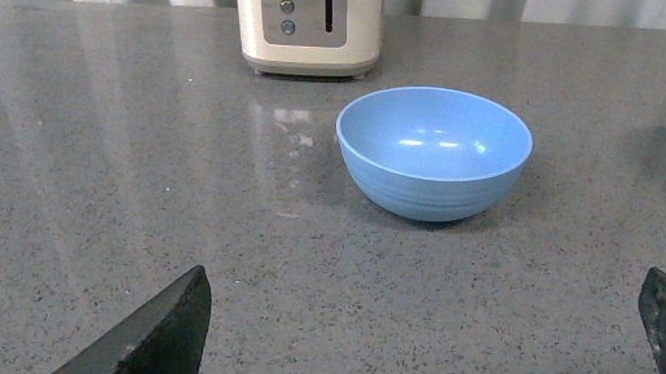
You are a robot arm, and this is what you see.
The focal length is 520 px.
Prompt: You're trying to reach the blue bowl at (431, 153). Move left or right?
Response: Right.

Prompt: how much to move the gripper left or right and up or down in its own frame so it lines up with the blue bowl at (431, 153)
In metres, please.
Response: 0.040 m to the right, 0.125 m down.

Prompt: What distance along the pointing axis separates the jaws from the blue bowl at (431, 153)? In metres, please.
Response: 0.298 m.

